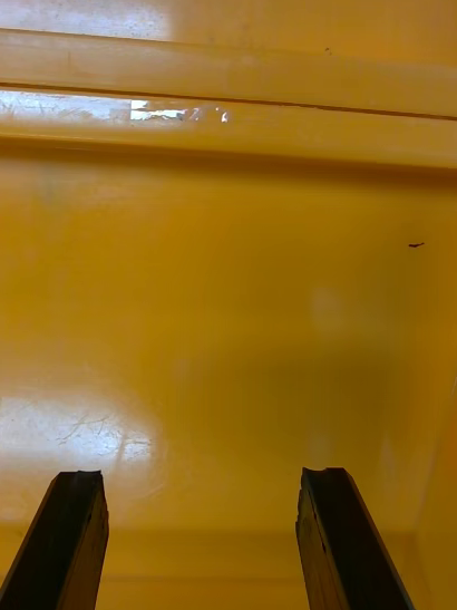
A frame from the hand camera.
Prompt: Distance from camera to point (222, 577): does it exceed 200 millimetres? Return a boolean.
Response: true

Prompt: What is the Euclidean distance between point (418, 489) and point (222, 577) (mm)? Roughly is fine.
Response: 138 millimetres

Prompt: Compute the depth of point (418, 489) in camera coordinates. In mm, please. Roughly is fine.
Response: 284 millimetres

Prompt: In this picture, how far from the camera is point (454, 73) (mm)? Roughly is fine.
Response: 137 millimetres

